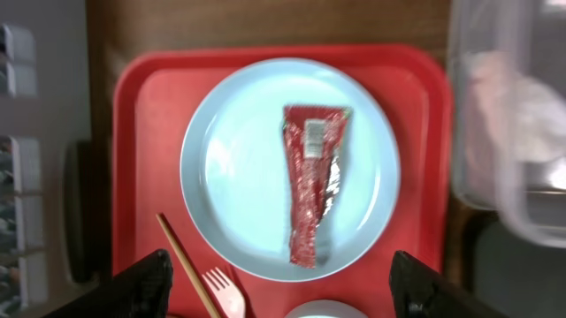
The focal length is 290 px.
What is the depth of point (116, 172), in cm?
28.2
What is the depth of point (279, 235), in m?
0.258
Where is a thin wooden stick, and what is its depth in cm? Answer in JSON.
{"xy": [193, 276], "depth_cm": 27.8}
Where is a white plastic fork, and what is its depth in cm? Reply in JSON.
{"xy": [226, 292], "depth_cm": 26.9}
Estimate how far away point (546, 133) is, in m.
0.196
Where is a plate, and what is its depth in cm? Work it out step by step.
Pixel: (234, 175)
Opposite edges: (290, 58), (290, 281)
Apparent span = 281 - 58 = 223 px
Physical span: about 18.4 cm
Distance = focal length * physical span / apparent span = 290 * 18.4 / 223 = 23.9 cm
